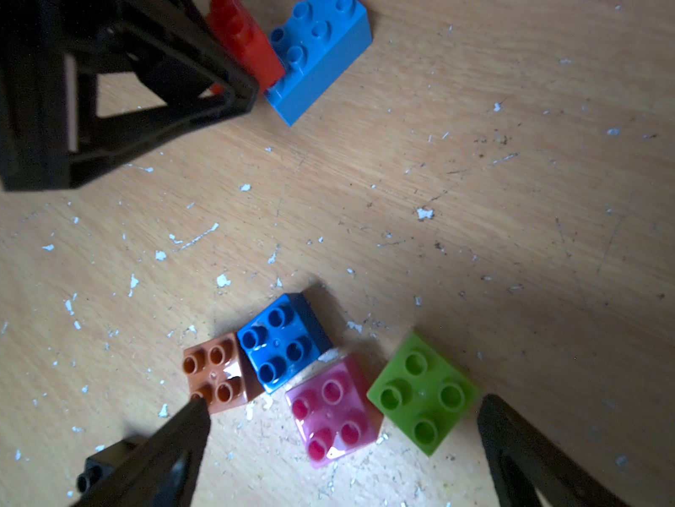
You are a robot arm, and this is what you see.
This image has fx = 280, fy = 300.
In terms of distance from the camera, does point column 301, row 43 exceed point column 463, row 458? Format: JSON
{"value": true}
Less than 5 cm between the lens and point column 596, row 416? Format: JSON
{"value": false}
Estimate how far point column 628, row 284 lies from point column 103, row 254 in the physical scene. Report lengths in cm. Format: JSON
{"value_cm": 28.7}
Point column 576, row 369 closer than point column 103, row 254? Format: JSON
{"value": true}
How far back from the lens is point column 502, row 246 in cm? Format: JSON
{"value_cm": 12.7}
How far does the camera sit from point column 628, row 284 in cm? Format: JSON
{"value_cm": 11.3}
